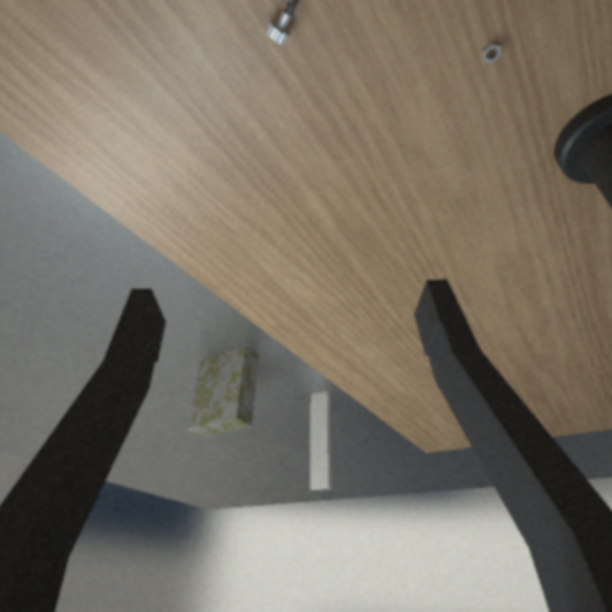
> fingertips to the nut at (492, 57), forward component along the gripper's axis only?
27.8 cm
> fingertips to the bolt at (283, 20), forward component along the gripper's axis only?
28.1 cm
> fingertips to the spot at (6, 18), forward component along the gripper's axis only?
31.0 cm
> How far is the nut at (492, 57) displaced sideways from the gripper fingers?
Right: 17.6 cm
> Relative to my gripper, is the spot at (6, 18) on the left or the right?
Left
